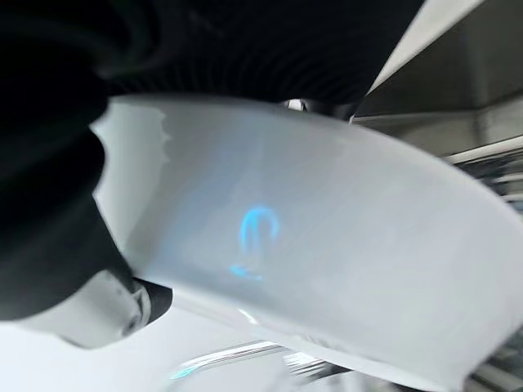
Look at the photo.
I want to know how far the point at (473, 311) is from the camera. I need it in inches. approx. 3.0 inches
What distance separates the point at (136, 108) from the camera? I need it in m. approx. 0.065 metres
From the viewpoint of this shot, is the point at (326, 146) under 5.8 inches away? yes
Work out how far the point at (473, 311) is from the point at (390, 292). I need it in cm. approx. 2.6 centimetres
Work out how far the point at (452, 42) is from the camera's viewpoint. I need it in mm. approx. 222 millimetres
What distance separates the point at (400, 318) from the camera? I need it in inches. approx. 3.1 inches
